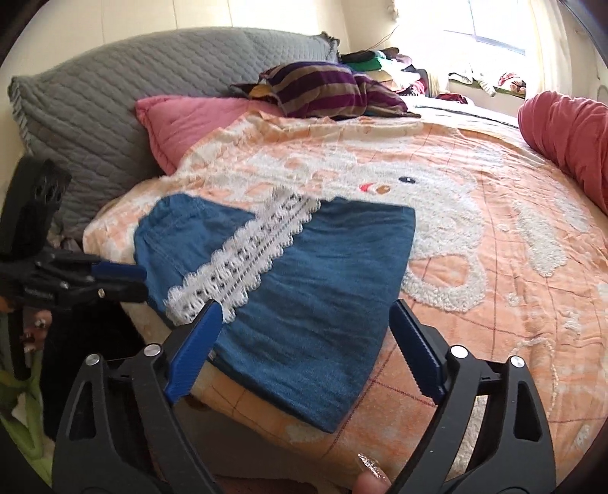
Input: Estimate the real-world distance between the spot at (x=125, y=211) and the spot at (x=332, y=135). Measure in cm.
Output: approx 55.3 cm
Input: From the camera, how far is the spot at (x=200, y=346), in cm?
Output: Depth: 8.5 cm.
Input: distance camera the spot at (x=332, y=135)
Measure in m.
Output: 0.588 m from the camera.
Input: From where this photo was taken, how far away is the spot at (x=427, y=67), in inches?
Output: It's 67.7 in away.
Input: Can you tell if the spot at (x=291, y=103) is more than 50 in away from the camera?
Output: No
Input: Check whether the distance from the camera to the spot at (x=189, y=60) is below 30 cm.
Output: No
